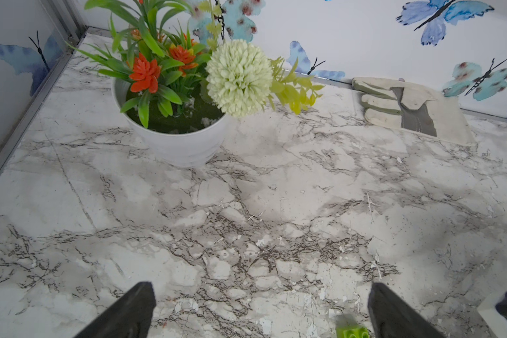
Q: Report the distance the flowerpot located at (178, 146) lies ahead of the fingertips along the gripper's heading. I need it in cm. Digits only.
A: 15.7
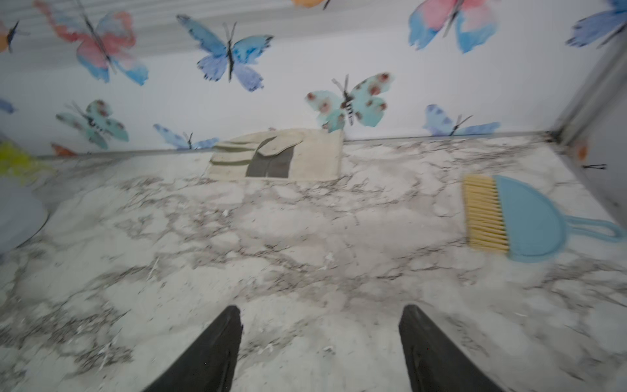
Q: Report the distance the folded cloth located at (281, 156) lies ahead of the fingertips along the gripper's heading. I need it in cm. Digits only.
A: 33.9
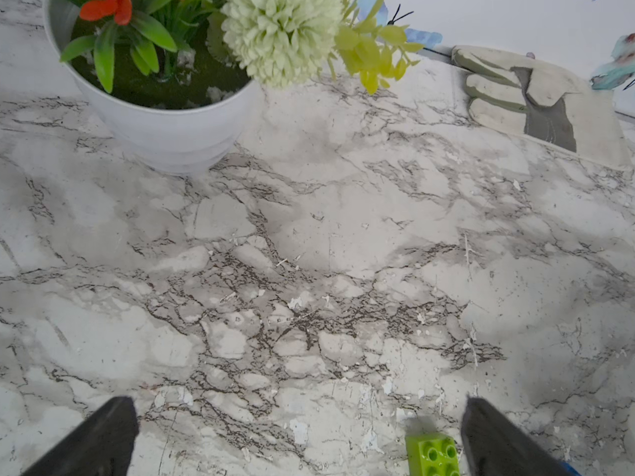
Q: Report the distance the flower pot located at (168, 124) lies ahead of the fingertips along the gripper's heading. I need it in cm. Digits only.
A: 13.5
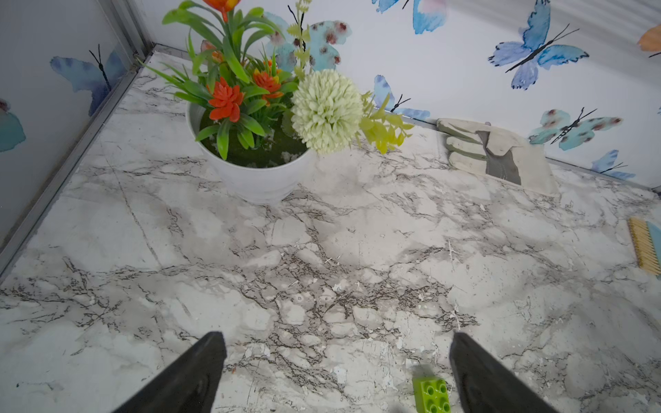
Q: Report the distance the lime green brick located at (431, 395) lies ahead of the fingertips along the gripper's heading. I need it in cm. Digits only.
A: 8.1
